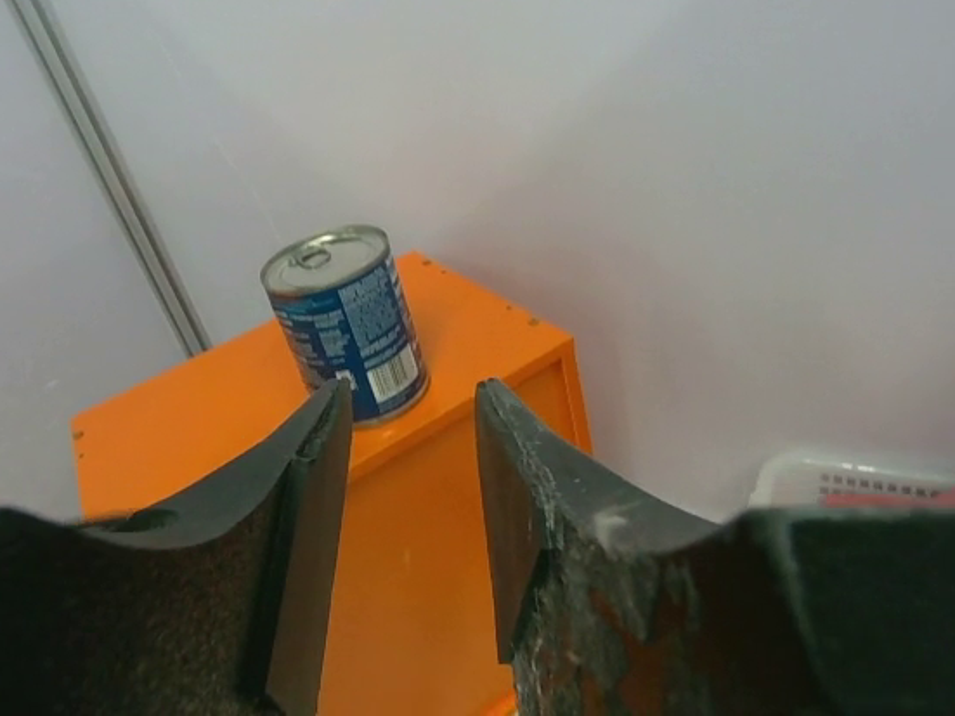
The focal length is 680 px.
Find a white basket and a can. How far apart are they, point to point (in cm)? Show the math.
White basket: at (798, 477), depth ≈ 63.6 cm
Can: at (331, 283), depth ≈ 40.0 cm
Offset in the image plane ≈ 44.6 cm
Depth offset = 63.6 - 40.0 = 23.6 cm
Distance = sqrt(offset in the image plane^2 + depth offset^2) = sqrt(44.6^2 + 23.6^2) = 50.5 cm
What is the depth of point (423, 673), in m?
0.534
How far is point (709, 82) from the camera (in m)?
0.501
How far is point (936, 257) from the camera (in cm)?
49.8
